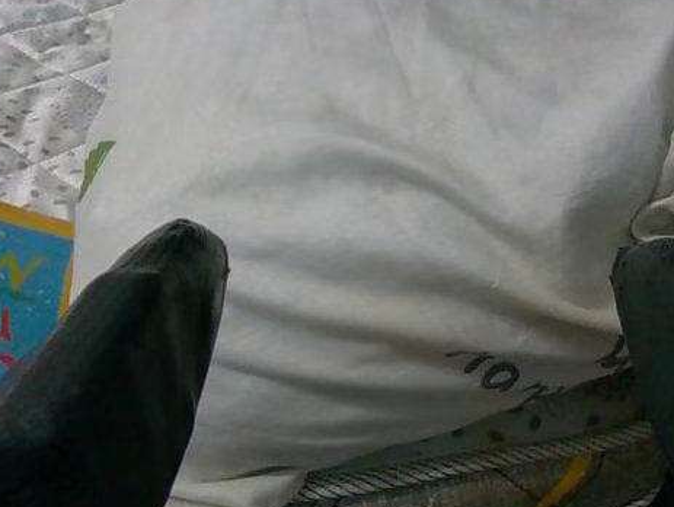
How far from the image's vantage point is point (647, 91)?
0.688 feet

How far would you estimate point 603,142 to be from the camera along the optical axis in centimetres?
20.6

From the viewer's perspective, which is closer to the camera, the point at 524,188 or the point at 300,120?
the point at 524,188

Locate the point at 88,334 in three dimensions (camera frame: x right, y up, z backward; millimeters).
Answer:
(-27, -9, -67)

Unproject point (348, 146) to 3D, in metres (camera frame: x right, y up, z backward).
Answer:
(0.005, 0.041, -0.228)

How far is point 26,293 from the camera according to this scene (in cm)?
33.9

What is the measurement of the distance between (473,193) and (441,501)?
0.538 ft

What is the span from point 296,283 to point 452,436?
131mm

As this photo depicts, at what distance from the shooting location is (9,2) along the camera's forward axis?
0.64 m

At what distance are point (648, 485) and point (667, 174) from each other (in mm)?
207

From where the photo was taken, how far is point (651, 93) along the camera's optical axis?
20.9 cm

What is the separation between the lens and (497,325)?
21.3 cm

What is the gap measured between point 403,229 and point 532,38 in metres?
0.11

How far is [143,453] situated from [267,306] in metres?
0.15

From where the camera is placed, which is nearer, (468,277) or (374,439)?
(468,277)

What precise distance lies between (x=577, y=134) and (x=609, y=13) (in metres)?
0.08

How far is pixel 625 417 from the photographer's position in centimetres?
30.8

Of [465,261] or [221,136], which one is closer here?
[465,261]

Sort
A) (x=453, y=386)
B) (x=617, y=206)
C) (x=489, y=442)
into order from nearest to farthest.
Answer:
(x=617, y=206), (x=453, y=386), (x=489, y=442)

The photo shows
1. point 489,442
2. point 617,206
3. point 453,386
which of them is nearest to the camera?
point 617,206

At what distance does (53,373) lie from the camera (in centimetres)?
6.3

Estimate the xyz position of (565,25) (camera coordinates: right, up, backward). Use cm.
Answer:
(10.0, 9.9, -24.9)

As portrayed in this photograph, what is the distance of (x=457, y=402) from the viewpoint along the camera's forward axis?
24.6 cm
